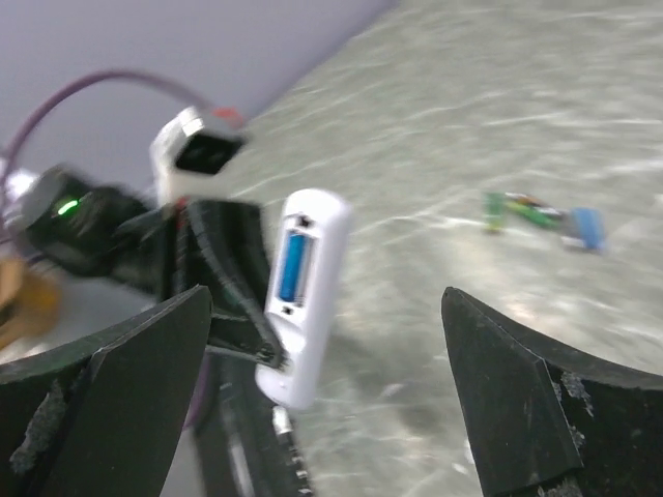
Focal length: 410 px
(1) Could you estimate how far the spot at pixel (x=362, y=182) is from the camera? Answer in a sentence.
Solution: The spot at pixel (x=362, y=182) lies at roughly 0.524 m from the camera.
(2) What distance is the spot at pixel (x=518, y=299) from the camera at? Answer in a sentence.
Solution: The z-distance from the camera to the spot at pixel (x=518, y=299) is 0.376 m.
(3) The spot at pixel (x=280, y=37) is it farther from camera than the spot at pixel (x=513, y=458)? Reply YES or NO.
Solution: YES.
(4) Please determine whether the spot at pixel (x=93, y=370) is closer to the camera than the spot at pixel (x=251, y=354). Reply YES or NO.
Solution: YES.
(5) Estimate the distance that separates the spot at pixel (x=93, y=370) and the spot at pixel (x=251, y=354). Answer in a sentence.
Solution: The actual distance between the spot at pixel (x=93, y=370) and the spot at pixel (x=251, y=354) is close to 0.187 m.
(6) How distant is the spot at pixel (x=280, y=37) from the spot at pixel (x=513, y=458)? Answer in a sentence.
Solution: Measured point to point, the spot at pixel (x=513, y=458) and the spot at pixel (x=280, y=37) are 0.699 m apart.
